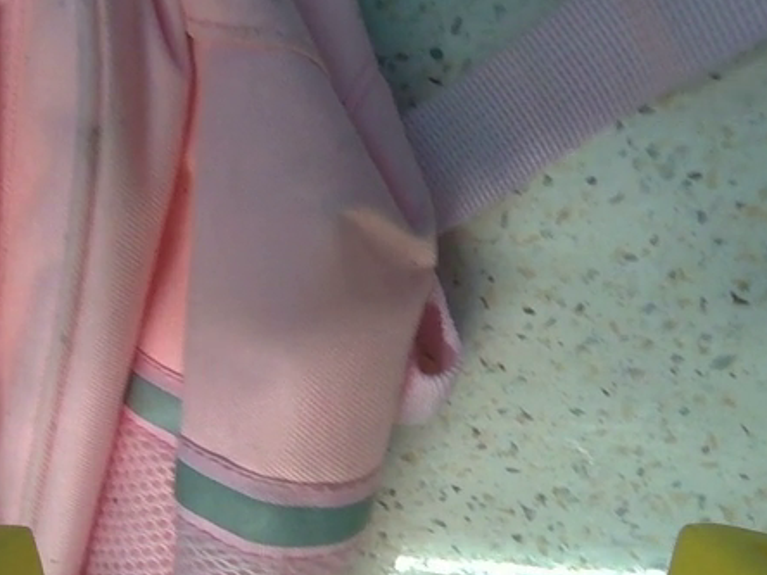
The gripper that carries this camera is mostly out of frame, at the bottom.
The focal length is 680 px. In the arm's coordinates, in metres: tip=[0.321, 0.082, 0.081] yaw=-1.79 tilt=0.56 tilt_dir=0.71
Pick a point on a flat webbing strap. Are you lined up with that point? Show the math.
Flat webbing strap: pixel (652, 33)
Spot straight below the gripper: (491, 419)
Gap right in the image ≈ 0.031 m
Gap up in the image ≈ 0.082 m
Image right, in the arm's axes = (cos(yaw), sin(yaw)) = (cos(-1.79), sin(-1.79)) = (-0.217, -0.976)
Image up, in the arm's axes = (-sin(yaw), cos(yaw)) = (0.976, -0.217)
Move = gap right × image right + gap up × image up = 0.031 × (-0.217, -0.976) + 0.082 × (0.976, -0.217) = (0.073, -0.048) m
New position = tip + move = (0.321, 0.082) + (0.073, -0.048) = (0.394, 0.034) m
Distance to move = √(0.073² + (-0.048)²) = 0.087 m
Lined up (within 0.02 m)? 0.087 ≥ 0.02, so no
